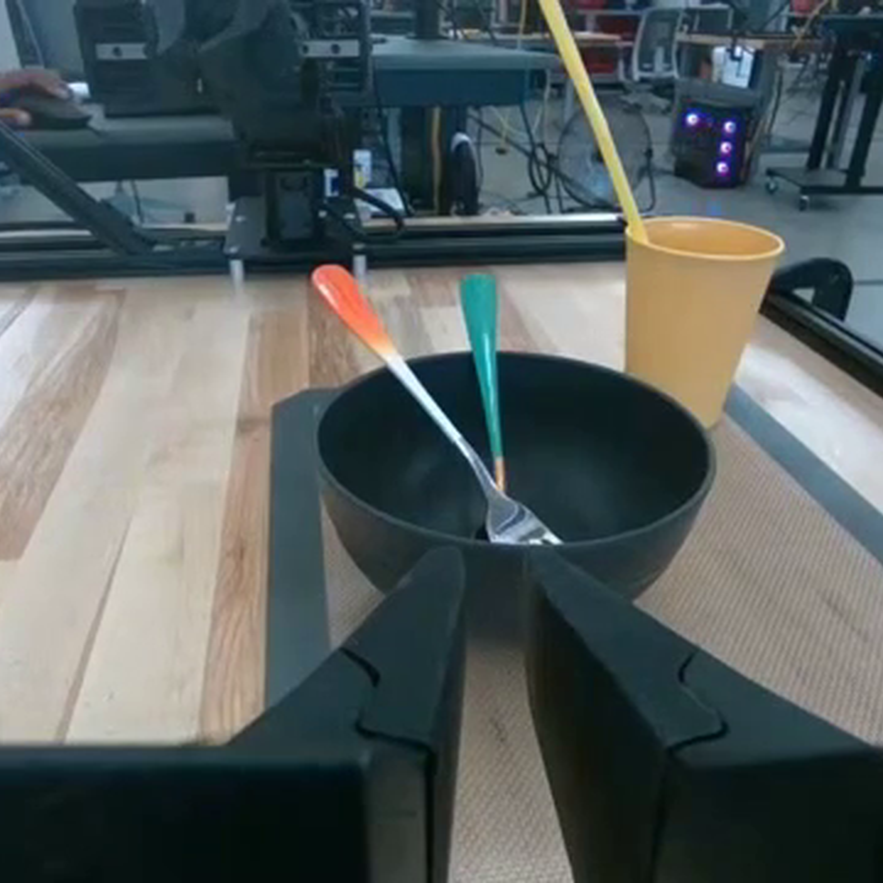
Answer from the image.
the yellow cup at pixel (702,261) above/below tool axis (wrist cam) ... Up: 4mm.
the long yellow stick at pixel (638,229) left-right offset ... Right: 103mm.
EE-frame vertical error the long yellow stick at pixel (638,229) ... Up: 16mm.
fingertip plane to the long yellow stick at pixel (638,229) ... 328mm.
the yellow cup at pixel (702,261) offset from gripper (L/R) ... Right: 128mm.
the green-handled utensil at pixel (479,293) distance (gripper tips) ... 269mm.
